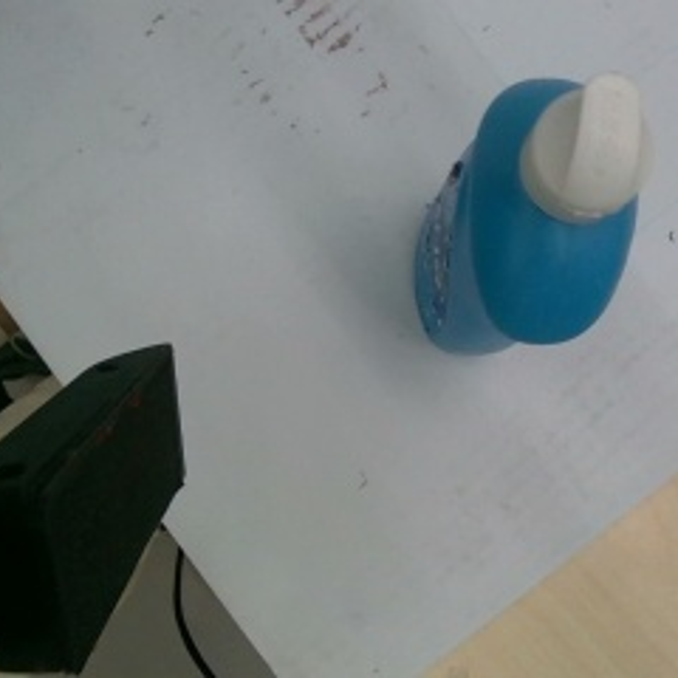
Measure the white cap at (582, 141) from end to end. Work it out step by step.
True size ~ 3.2 cm
Edge pixels: (566, 93), (606, 214)
Size in pixels = sqrt((606 - 566)**2 + (214 - 93)**2) = 127 px
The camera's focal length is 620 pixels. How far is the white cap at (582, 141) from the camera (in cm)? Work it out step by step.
Depth = focal length * true size / size in pixels = 620 * 3.2 / 127 = 15.6 cm
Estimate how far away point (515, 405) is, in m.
0.345
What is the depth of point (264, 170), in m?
0.345
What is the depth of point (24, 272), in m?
0.336
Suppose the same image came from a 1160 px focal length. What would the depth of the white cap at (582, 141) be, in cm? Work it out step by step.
Depth = focal length * true size / size in pixels = 1160 * 3.2 / 127 = 29.2 cm
